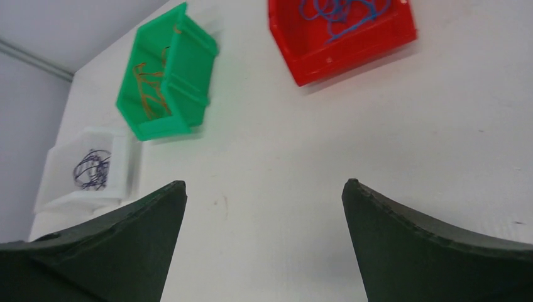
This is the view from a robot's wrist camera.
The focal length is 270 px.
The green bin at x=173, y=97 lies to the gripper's left.
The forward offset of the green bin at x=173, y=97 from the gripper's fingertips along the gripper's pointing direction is 0.19 meters.
